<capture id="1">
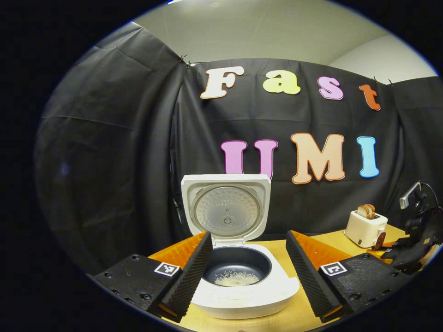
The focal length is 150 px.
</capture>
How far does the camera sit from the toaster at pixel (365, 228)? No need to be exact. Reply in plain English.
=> Estimated at 317 mm.
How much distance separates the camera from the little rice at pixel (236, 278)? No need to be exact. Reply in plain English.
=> Approximately 322 mm.
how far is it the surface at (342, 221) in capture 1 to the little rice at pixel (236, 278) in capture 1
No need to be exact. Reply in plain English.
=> Close to 725 mm.
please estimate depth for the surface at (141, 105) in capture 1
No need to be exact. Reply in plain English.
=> It's 562 mm away.
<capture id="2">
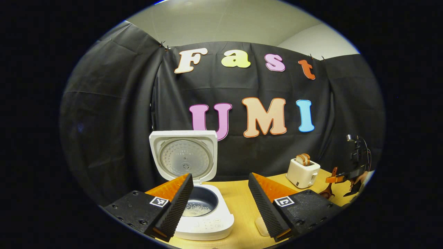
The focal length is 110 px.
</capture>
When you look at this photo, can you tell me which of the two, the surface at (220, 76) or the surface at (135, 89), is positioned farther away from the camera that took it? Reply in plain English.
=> The surface at (220, 76).
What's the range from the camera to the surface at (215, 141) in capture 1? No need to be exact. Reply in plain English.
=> The depth is 815 mm.
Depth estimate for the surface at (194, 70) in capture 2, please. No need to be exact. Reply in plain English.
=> Estimated at 752 mm.
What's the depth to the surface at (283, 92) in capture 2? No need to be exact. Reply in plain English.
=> Maybe 698 mm.
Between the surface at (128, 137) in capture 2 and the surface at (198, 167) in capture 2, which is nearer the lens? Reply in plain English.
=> The surface at (198, 167) in capture 2, it seems.
